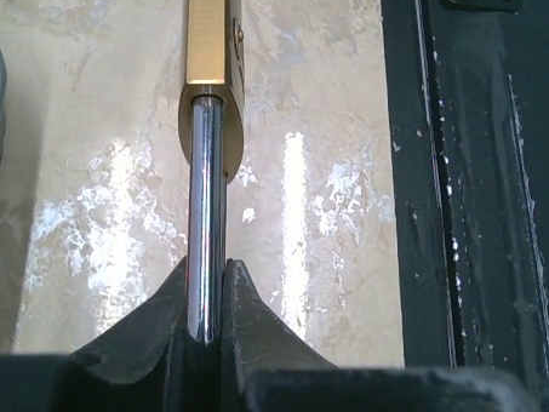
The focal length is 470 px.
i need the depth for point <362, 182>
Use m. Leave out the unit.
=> 0.350
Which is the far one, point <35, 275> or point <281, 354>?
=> point <35, 275>
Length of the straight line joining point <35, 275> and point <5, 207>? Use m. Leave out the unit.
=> 0.050
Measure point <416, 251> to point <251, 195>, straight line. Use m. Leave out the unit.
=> 0.125
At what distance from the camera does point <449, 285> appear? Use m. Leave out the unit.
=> 0.344
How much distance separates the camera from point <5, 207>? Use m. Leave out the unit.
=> 0.294
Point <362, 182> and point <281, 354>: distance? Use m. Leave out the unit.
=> 0.282
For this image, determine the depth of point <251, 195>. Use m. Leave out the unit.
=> 0.330
